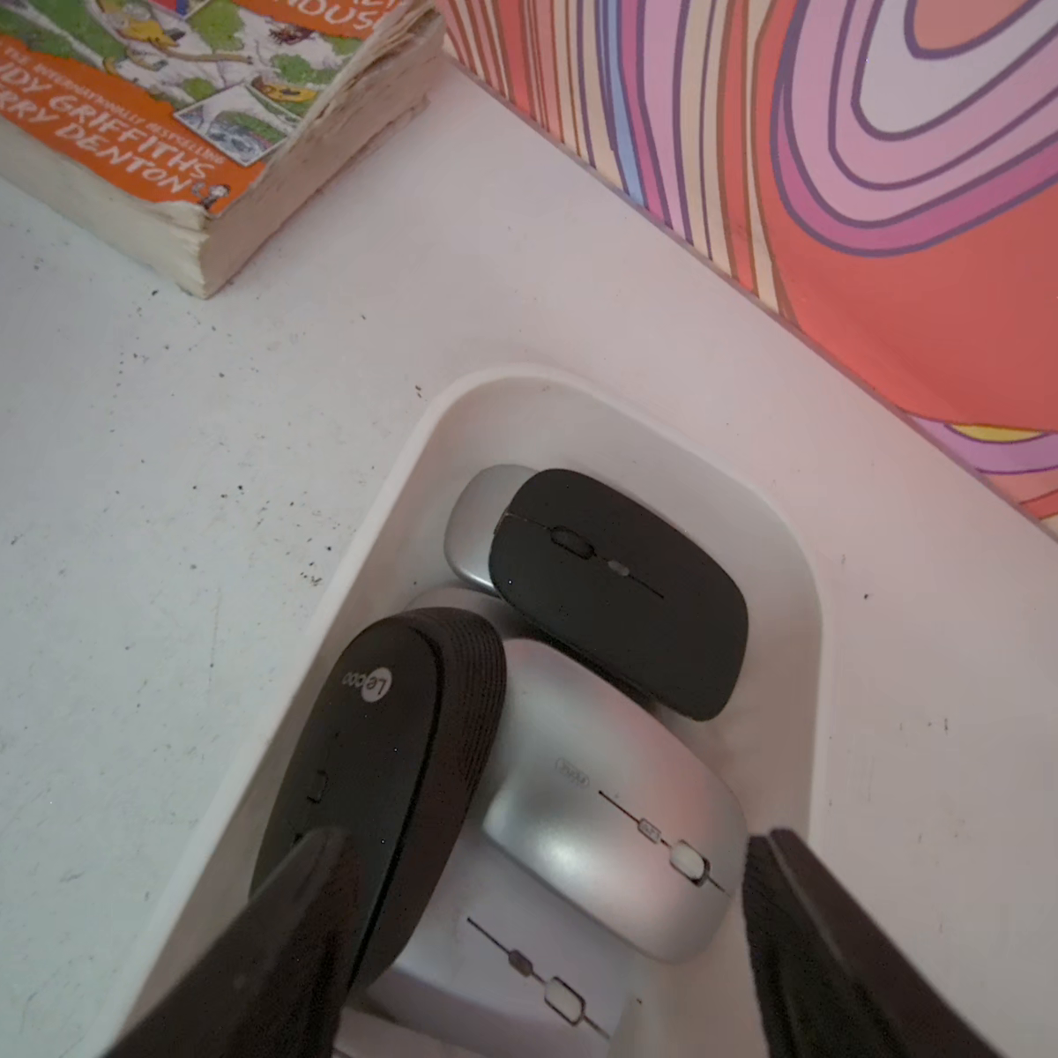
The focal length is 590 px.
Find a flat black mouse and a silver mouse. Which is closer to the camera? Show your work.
Flat black mouse: pixel (616, 588), depth ~ 20.9 cm
Silver mouse: pixel (607, 826), depth ~ 18.4 cm
Compare the depths: 18.4 < 20.9
Closer: silver mouse
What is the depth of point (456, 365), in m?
0.284
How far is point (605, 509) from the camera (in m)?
0.217
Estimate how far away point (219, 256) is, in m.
0.240
